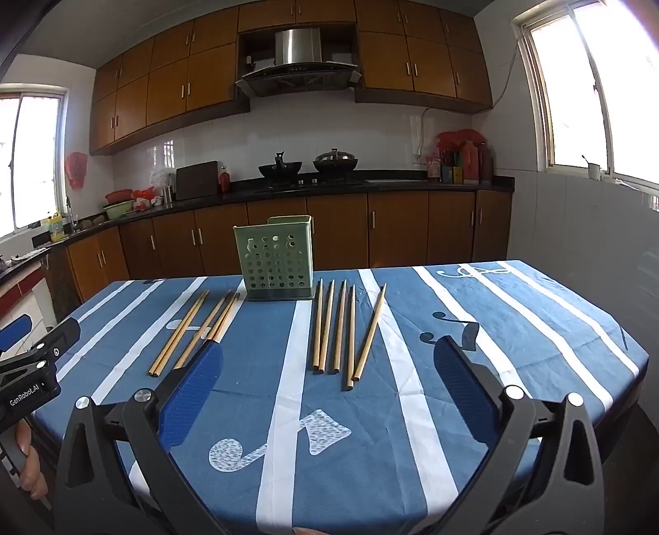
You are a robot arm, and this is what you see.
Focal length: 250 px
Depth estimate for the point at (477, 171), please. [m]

Around 1.632 metres.

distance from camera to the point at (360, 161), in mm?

The depth is 1961 millimetres.

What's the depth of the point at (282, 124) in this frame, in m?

1.829 metres, roughly.

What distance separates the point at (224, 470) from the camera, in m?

Its depth is about 0.154 metres.

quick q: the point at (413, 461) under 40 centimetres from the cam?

Yep.

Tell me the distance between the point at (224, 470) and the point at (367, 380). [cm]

Straight line: 18.1 centimetres.

